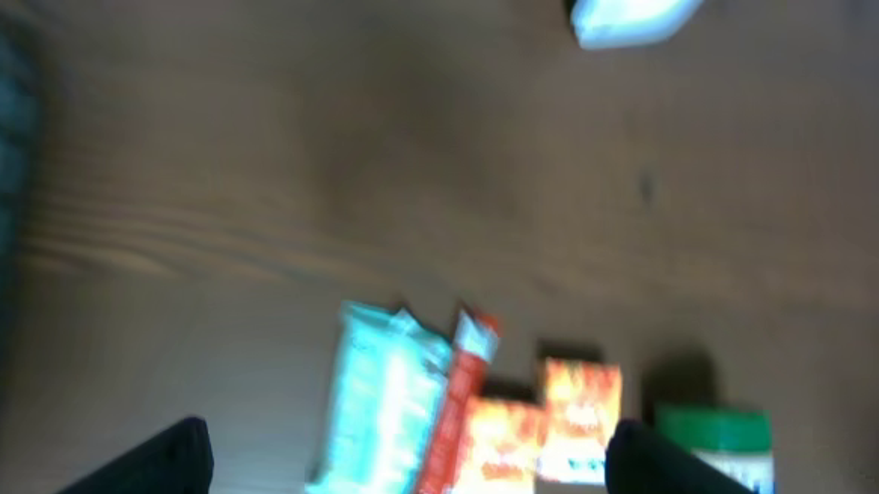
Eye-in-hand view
How far away along the pointing direction is the red stick packet @ 477,338 from the gripper fingertips?
a: 210 millimeters
b: 825 millimeters
c: 416 millimeters
Answer: a
Which way is the red stick packet @ 477,338 from the gripper, left or right?
a: right
b: left
Answer: a
